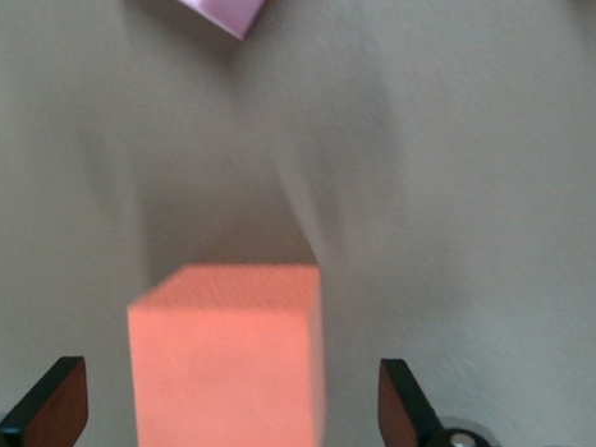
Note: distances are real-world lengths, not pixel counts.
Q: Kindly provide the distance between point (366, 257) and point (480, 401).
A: About 7.8 centimeters.
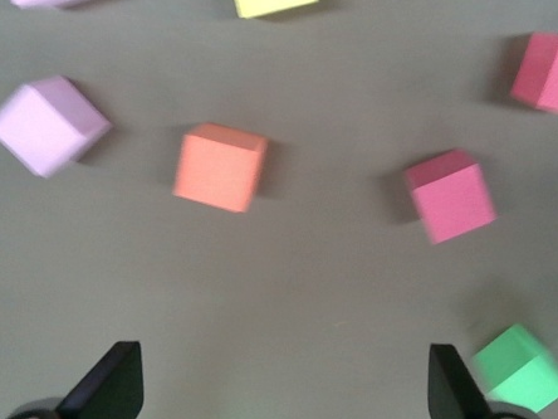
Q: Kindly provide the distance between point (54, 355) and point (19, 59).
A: About 34.8 centimeters.
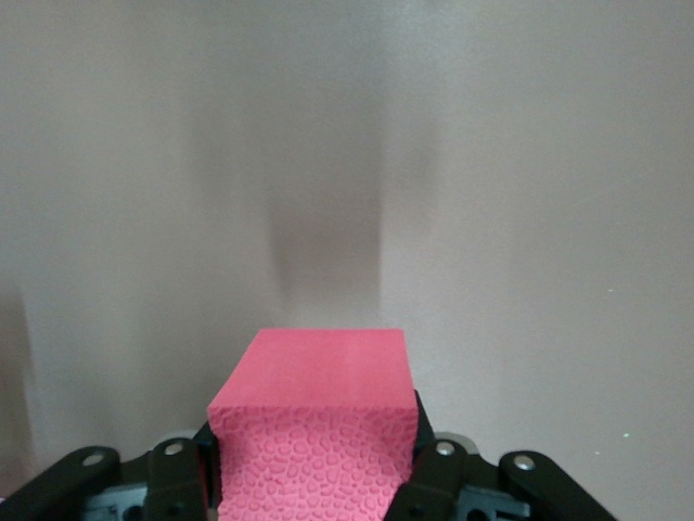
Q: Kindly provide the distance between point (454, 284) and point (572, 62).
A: About 14.3 centimeters.
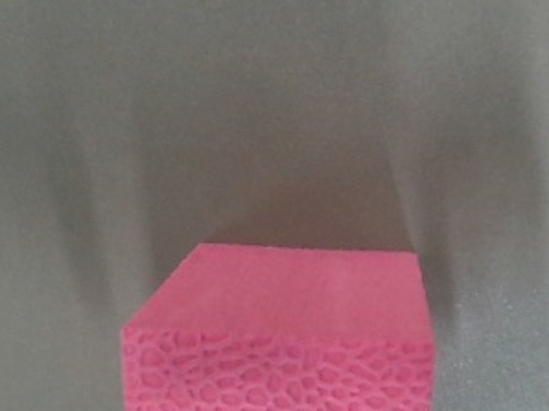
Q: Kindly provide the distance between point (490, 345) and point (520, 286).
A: About 1.8 centimeters.
